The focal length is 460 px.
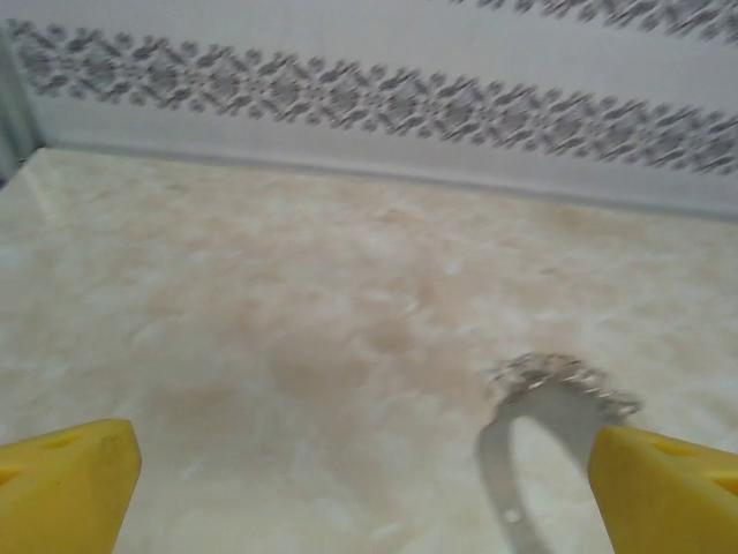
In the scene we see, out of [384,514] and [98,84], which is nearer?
[384,514]

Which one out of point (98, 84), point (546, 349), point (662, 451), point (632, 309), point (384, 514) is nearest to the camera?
point (662, 451)

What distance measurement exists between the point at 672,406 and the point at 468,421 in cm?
16.3

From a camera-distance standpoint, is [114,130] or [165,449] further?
[114,130]

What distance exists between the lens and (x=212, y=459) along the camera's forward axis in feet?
0.884

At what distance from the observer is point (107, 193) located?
1.380ft

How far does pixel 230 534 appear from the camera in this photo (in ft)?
0.799

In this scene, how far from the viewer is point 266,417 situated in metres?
0.292

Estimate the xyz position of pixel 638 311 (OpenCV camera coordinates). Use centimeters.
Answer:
(24.7, 2.7, 40.1)

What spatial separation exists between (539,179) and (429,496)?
0.394 m

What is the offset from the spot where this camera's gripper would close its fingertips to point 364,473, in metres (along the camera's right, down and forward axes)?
(0.001, 0.083, 0.181)

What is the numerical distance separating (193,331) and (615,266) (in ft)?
1.278

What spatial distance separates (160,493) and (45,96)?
0.424m

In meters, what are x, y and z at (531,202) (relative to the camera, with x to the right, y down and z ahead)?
(0.186, -0.086, 0.496)

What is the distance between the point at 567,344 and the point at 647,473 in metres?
0.310

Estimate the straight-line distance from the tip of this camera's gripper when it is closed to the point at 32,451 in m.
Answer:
0.059

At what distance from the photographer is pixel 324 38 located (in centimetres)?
42.0

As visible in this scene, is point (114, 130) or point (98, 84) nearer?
point (98, 84)

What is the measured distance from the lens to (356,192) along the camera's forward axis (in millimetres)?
468

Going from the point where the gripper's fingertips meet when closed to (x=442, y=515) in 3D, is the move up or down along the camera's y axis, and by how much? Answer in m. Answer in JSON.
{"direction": "down", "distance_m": 0.103}

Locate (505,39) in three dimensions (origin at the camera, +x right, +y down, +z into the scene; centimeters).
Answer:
(13.5, -22.5, 42.1)

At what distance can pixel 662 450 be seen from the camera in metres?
0.078

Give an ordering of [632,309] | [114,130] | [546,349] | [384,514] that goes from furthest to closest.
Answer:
[114,130], [632,309], [546,349], [384,514]

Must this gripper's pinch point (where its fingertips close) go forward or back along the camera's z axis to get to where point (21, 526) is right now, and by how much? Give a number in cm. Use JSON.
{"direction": "back", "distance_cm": 2.9}

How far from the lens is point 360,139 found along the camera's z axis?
49.3 cm

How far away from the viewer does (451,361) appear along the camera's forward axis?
0.339 metres

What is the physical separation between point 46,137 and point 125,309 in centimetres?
28.3
